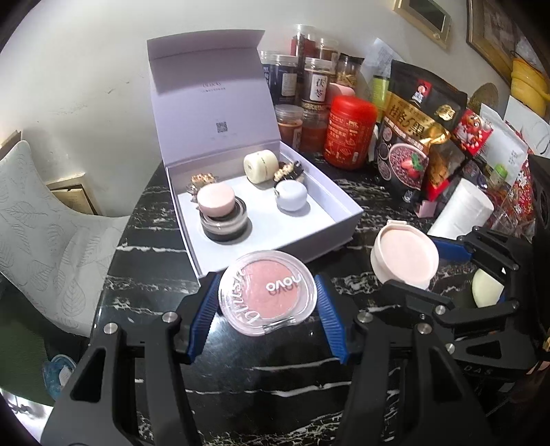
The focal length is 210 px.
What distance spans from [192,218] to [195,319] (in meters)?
0.254

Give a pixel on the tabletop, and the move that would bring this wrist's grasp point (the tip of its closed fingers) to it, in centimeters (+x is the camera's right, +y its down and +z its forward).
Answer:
(144,246), offset (-18.2, 0.5, 14.0)

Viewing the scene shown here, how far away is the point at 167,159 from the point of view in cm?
31.1

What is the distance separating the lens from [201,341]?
7.7 cm

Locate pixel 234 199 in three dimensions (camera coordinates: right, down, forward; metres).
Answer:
(-0.044, -0.028, 0.277)

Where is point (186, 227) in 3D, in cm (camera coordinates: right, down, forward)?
(-12.1, 1.1, 29.7)

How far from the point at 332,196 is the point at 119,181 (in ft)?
2.371

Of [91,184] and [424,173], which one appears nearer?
[424,173]

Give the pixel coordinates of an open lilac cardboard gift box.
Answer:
(240, 254)

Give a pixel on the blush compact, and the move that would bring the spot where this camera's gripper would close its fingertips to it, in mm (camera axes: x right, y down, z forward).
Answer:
[266, 296], offset (-1, 8, -19)

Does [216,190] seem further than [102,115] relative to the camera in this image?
No

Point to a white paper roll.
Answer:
[461, 210]

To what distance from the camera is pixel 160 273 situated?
0.245 metres

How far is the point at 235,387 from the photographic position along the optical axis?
0.158 m

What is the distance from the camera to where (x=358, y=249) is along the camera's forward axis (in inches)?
11.36

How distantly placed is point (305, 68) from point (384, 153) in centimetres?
24.8

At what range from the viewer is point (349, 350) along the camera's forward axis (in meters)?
0.063

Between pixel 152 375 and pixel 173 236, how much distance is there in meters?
0.266

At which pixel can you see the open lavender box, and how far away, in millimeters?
(275, 220), 317 millimeters

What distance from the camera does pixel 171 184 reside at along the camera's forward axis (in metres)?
0.284

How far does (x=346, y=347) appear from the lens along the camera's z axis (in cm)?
6.5

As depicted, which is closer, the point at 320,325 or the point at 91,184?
the point at 320,325

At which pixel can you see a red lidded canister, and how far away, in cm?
(349, 131), 37.5 cm
